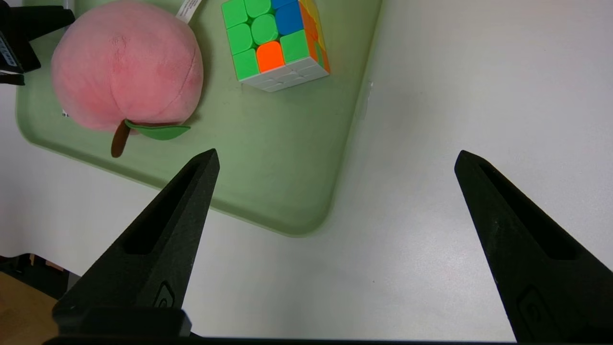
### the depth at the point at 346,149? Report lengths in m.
0.254 m or so.

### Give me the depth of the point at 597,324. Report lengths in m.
Its depth is about 0.060 m.

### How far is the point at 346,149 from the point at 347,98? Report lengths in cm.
About 4.1 cm apart.

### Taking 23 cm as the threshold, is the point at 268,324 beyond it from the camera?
yes

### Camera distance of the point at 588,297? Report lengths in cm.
That's 6.0 cm.

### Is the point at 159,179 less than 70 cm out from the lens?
yes

